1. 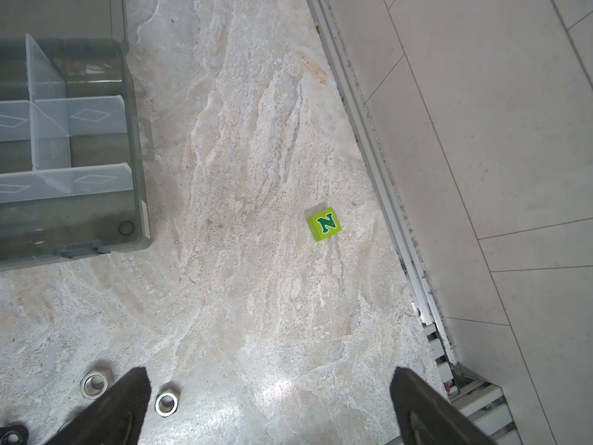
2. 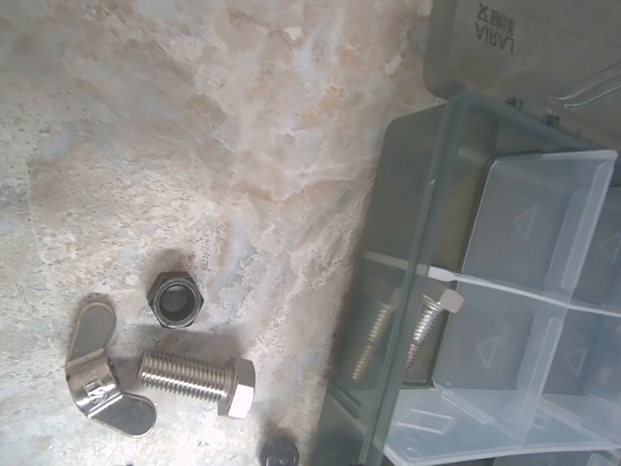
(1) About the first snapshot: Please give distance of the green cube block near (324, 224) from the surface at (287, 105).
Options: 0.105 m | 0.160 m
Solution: 0.160 m
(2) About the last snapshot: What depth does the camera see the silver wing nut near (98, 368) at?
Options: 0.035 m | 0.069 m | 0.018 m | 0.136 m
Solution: 0.136 m
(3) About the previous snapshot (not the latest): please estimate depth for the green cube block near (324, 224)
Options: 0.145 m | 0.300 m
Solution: 0.300 m
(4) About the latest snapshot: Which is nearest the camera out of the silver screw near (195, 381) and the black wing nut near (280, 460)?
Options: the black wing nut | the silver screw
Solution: the silver screw
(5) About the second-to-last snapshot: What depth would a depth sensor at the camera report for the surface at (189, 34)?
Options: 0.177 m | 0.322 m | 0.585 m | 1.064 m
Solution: 0.322 m
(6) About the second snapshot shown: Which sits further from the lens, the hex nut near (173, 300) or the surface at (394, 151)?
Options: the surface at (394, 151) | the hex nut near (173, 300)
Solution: the surface at (394, 151)
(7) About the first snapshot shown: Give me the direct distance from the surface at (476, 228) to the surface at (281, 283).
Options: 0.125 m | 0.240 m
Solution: 0.240 m
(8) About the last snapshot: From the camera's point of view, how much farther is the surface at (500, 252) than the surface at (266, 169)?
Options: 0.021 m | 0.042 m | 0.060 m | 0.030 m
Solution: 0.042 m
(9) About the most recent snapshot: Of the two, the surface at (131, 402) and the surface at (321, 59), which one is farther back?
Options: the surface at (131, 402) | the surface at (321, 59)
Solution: the surface at (321, 59)
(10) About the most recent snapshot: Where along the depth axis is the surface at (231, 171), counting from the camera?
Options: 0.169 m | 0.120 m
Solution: 0.169 m
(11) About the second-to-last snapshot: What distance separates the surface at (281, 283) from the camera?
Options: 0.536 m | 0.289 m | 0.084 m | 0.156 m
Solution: 0.289 m
